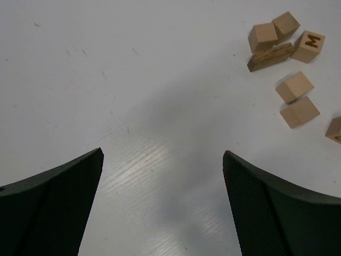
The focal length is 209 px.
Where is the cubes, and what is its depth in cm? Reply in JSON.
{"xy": [294, 87], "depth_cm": 28.4}
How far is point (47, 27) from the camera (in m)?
0.364
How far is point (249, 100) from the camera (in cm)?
31.4
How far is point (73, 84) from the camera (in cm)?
33.7
